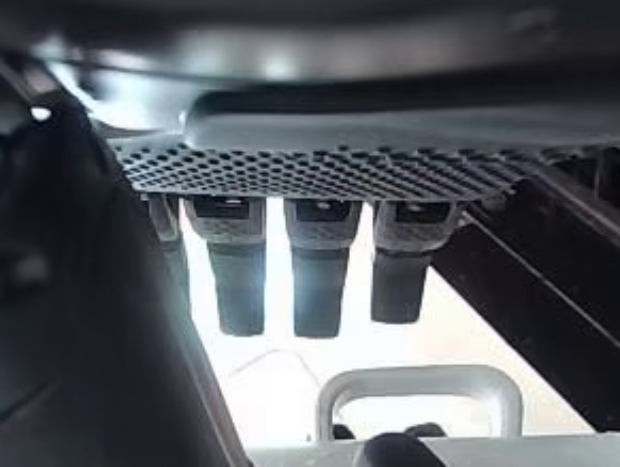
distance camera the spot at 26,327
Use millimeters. 52mm
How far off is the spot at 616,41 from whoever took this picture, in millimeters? 55mm
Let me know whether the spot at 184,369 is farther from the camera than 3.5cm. yes
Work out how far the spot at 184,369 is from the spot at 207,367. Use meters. 0.007m
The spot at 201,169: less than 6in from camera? yes
